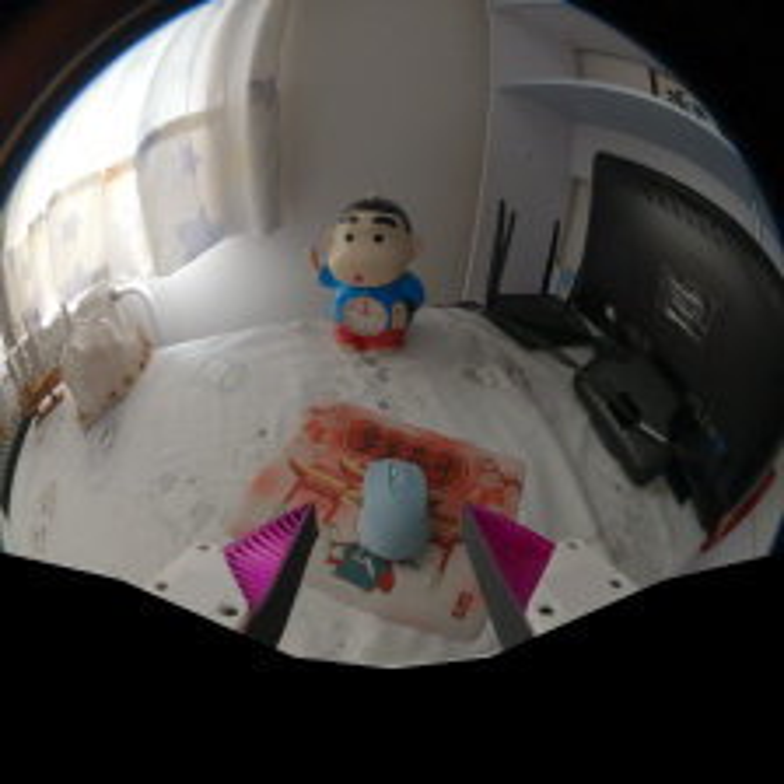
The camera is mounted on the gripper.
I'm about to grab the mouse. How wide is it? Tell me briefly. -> Just about 52 mm.
